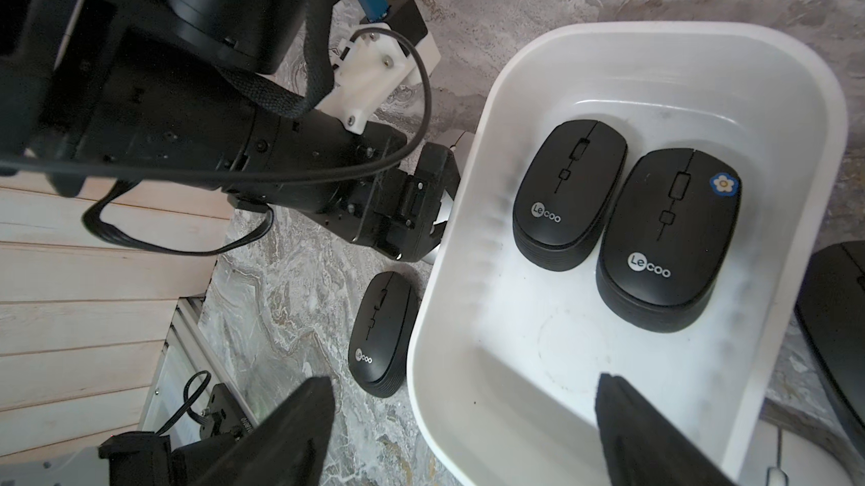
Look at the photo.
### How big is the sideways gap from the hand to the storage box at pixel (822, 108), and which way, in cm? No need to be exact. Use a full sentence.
The lateral move that lines the hand up with the storage box at pixel (822, 108) is 14cm to the right.

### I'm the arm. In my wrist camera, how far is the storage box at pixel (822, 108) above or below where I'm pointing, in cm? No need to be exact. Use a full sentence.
Relative to where the jaws point in the wrist view, the storage box at pixel (822, 108) is 6cm up.

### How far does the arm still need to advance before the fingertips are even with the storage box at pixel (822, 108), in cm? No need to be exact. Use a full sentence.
The along-axis distance from the fingertips to the storage box at pixel (822, 108) works out to 7cm.

